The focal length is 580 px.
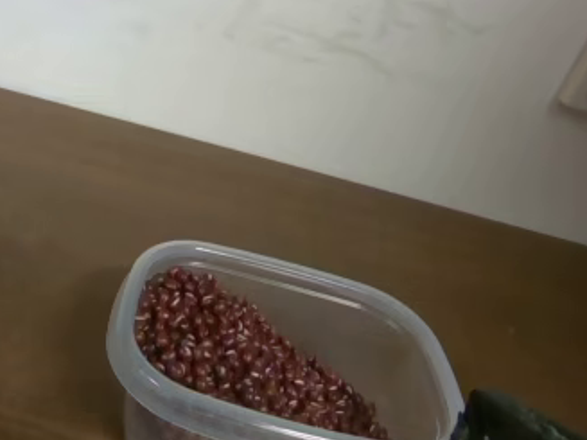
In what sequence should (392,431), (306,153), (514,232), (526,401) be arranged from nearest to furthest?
(392,431), (526,401), (306,153), (514,232)

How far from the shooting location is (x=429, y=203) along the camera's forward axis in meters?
0.676

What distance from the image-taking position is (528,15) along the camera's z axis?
591 mm

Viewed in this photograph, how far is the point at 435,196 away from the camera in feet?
2.229

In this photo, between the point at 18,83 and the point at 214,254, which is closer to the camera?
the point at 214,254

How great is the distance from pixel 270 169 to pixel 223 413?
1.347 ft

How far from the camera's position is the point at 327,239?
53.0cm

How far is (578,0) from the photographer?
58.9 centimetres

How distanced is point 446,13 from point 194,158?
10.94 inches

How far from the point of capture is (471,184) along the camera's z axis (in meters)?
0.675

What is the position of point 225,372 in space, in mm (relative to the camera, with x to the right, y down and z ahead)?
(-31, 68, 261)

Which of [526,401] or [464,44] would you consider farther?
[464,44]

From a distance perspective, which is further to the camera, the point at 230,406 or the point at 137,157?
the point at 137,157

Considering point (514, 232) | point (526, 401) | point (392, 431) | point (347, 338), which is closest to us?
point (392, 431)

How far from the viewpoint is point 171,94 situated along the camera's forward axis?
59.5 cm

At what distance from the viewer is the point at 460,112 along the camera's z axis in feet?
2.081

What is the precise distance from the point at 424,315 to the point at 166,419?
294mm

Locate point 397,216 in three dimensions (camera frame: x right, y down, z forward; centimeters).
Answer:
(10.2, -0.4, 62.0)

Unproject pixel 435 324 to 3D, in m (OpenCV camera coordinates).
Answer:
(0.104, 0.079, 0.473)

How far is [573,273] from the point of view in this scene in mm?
641

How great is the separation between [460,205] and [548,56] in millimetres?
173

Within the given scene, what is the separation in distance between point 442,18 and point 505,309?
275 millimetres

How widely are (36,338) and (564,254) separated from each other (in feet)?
1.848
